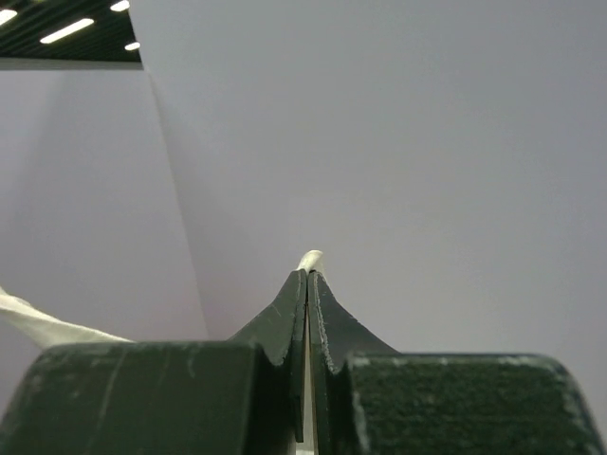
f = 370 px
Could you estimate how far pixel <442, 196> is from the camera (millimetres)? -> 607mm
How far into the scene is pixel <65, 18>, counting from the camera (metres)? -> 3.570m
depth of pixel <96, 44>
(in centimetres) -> 365.4cm
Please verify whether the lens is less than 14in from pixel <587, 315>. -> no
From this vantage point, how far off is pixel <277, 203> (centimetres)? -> 82.4cm
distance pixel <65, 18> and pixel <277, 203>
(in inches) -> 161.9in
